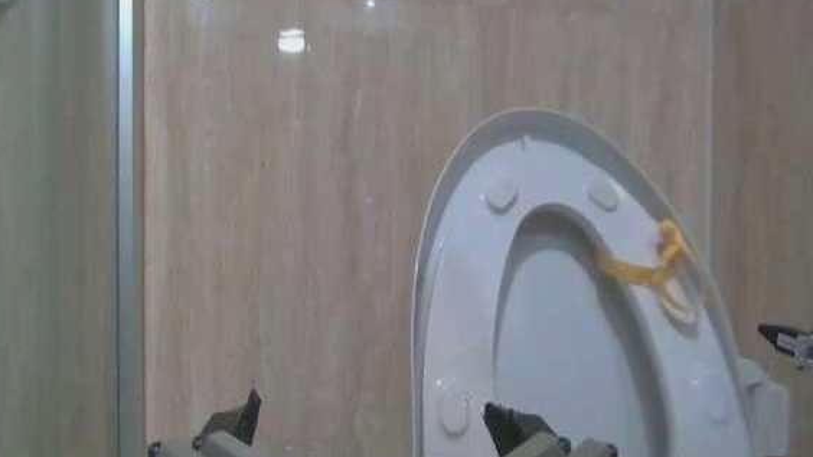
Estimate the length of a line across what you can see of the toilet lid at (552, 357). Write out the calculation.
Real size: about 36.1 cm
Edges: (413, 362), (735, 352)
Apparent size = sqrt((735 - 413)^2 + (362 - 352)^2) = 322 px
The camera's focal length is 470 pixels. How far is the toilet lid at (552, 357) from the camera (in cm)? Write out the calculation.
Distance = focal length * real size / apparent size = 470 * 36.1 / 322 = 52.7 cm
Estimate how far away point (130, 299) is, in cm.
75.0
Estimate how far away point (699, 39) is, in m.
0.872
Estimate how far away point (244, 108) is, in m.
0.794
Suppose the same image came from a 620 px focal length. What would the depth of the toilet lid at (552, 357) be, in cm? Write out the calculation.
Distance = focal length * real size / apparent size = 620 * 36.1 / 322 = 69.5 cm
